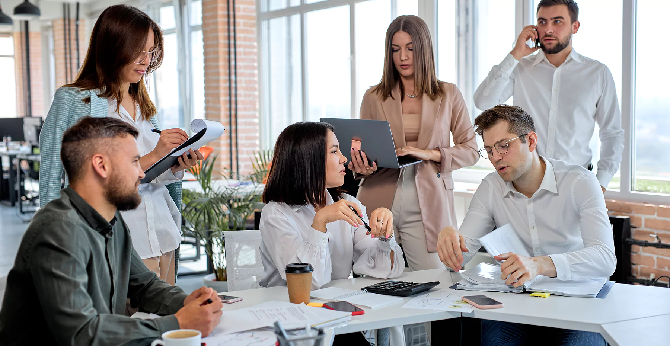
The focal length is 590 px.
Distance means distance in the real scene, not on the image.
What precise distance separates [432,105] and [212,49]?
475 cm

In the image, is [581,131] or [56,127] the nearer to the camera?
[56,127]

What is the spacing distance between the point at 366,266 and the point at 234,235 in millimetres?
610

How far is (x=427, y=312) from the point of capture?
171cm

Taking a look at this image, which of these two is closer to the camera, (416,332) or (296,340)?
(296,340)

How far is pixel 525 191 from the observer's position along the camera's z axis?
7.54ft

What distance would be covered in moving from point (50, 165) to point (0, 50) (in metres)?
14.1

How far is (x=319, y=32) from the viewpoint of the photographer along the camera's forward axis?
263 inches

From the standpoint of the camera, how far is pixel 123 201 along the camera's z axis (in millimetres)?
1431

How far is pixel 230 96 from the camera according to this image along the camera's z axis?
686 cm

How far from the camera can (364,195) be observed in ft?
9.25

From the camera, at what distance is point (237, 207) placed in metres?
4.39

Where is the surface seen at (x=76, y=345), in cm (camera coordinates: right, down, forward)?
(-56, 37, 127)

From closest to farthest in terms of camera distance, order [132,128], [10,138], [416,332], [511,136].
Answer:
[132,128] < [511,136] < [416,332] < [10,138]

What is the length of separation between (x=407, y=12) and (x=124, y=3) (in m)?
6.99

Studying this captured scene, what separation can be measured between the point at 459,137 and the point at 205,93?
16.0 feet

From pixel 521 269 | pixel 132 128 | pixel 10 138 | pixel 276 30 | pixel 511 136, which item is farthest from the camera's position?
pixel 10 138

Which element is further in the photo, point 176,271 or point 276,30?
point 276,30

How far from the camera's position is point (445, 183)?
280 centimetres

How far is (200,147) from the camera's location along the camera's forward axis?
7.04 feet

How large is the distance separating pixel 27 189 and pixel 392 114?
10.3m

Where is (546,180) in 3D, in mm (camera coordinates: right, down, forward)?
(794, 29, 2209)

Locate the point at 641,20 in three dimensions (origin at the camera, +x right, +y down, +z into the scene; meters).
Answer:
(1.95, -0.97, 3.75)
